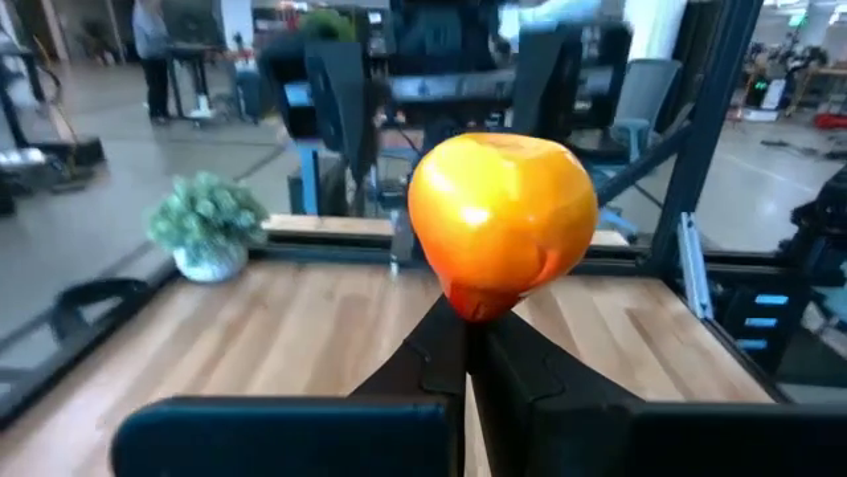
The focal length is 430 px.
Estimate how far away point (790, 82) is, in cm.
488.5
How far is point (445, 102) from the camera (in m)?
0.228
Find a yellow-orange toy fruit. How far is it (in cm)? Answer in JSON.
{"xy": [500, 190], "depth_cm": 7.8}
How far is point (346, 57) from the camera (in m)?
0.204
